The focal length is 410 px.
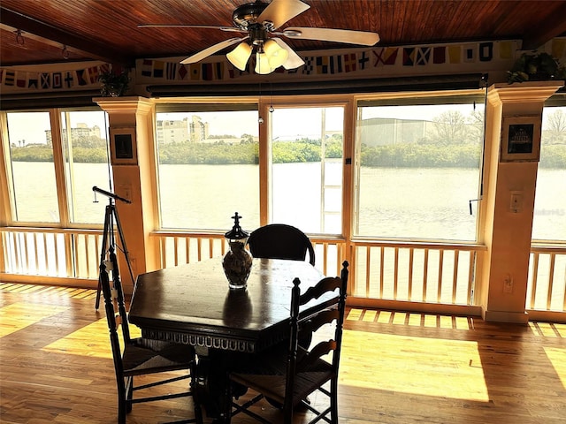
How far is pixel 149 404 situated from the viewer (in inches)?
99.7

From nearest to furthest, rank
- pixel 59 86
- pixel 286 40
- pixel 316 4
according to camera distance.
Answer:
pixel 316 4 < pixel 286 40 < pixel 59 86

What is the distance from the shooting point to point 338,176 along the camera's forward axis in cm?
405

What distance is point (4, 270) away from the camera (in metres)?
4.95

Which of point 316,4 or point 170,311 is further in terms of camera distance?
point 316,4

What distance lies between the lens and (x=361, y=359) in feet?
9.93

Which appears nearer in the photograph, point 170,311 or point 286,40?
point 170,311

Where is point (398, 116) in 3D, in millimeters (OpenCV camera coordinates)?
(1076, -895, 3865)

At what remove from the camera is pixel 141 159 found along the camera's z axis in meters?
4.21

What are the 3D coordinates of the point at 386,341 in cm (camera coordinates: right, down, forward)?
(83, 104, 331)

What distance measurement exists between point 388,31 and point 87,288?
4050 millimetres

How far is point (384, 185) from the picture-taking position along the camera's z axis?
3979mm

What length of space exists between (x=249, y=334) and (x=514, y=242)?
9.07ft

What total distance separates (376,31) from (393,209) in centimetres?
161

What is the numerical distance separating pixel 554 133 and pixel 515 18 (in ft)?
3.79

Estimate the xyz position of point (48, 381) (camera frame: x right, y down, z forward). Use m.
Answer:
(-1.57, 1.14, 2.78)

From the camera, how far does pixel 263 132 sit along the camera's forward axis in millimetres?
4102

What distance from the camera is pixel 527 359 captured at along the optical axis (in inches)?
119

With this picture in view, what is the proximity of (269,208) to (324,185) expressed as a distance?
1.95 feet

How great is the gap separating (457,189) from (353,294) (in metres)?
1.41

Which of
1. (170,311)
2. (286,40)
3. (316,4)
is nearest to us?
(170,311)

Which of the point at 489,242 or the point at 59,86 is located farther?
the point at 59,86

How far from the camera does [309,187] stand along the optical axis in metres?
4.14
